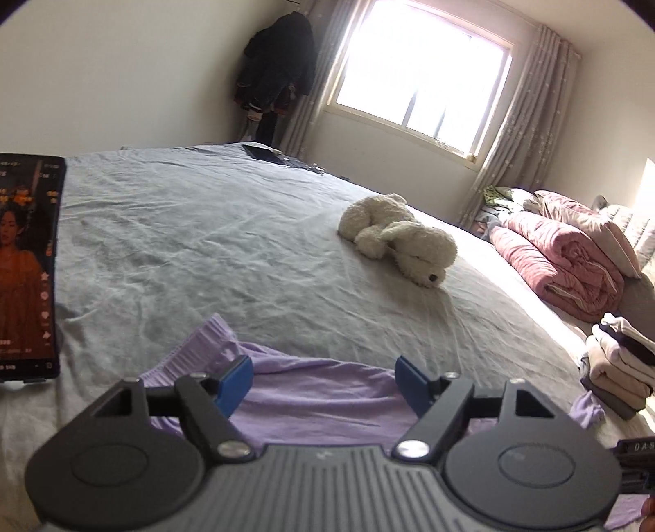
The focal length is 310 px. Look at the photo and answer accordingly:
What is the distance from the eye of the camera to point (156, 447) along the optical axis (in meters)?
0.055

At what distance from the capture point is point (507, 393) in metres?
0.079

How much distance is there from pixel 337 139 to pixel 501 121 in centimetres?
148.2

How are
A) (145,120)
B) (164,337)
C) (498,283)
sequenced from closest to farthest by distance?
(164,337)
(498,283)
(145,120)

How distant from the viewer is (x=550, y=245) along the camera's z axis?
36.81 inches

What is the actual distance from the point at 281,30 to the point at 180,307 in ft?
8.589

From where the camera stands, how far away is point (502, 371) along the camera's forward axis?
1.285ft

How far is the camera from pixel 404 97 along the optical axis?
2292 mm

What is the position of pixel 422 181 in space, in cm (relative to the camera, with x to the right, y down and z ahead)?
(84.8, -91.2, 241.1)

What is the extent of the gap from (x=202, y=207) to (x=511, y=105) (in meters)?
2.597

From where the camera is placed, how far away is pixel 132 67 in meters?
1.040

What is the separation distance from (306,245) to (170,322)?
31.8 cm

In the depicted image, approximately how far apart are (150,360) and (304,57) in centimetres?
257.1

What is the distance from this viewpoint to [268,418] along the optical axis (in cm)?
21.0

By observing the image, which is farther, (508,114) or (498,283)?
(508,114)

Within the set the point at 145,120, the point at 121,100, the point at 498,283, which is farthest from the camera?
the point at 145,120

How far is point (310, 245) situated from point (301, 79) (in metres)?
2.182

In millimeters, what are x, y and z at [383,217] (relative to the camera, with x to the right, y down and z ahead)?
(133, -157, 659)

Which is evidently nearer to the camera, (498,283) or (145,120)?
(498,283)

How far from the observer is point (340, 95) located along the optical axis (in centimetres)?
239.3

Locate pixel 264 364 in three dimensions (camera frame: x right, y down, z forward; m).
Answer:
(-0.048, 0.063, 0.246)

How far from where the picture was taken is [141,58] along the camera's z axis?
1.053 meters

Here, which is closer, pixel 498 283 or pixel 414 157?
pixel 498 283
